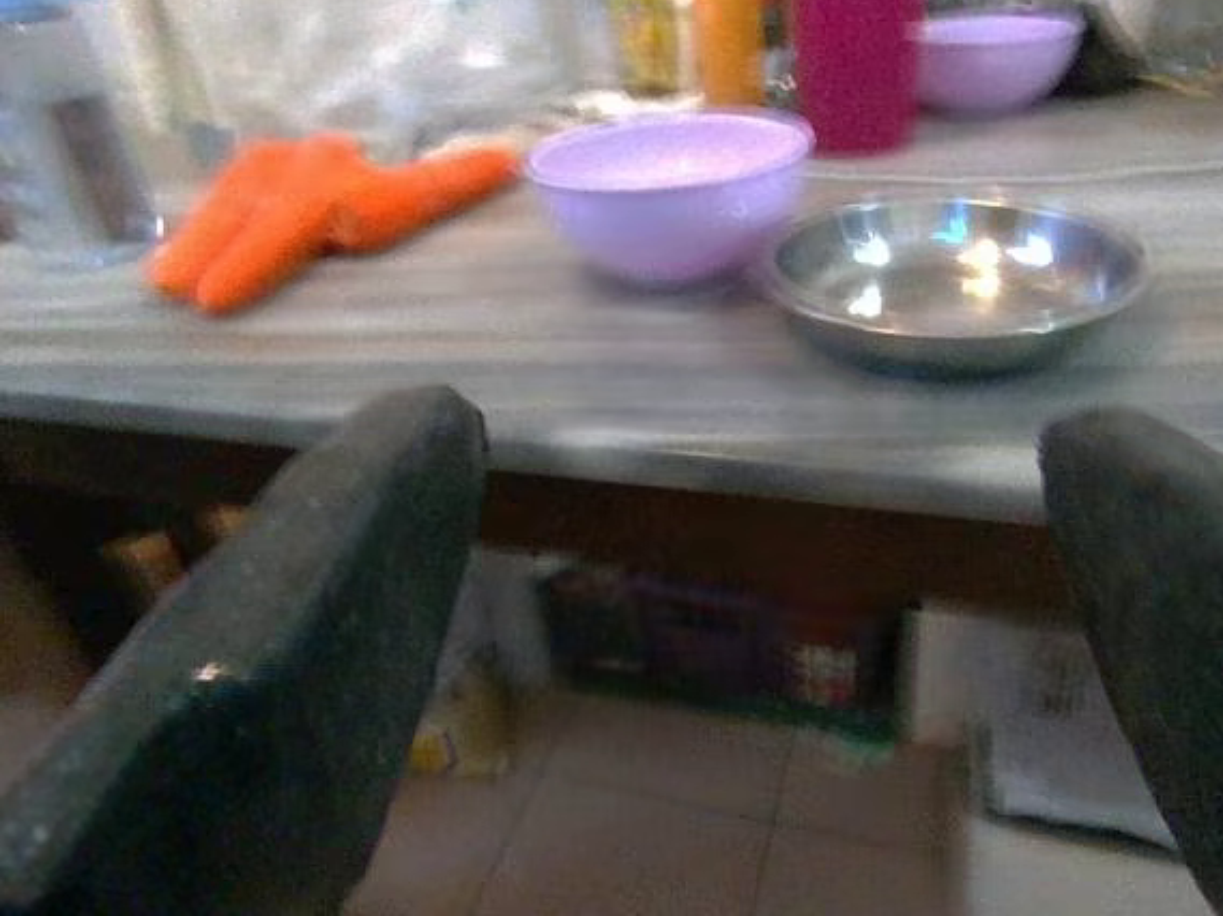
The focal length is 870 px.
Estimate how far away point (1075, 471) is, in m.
0.10
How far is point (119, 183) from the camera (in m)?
0.56
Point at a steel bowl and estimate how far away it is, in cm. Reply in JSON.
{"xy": [951, 276], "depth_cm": 39.6}
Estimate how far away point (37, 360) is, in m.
0.43
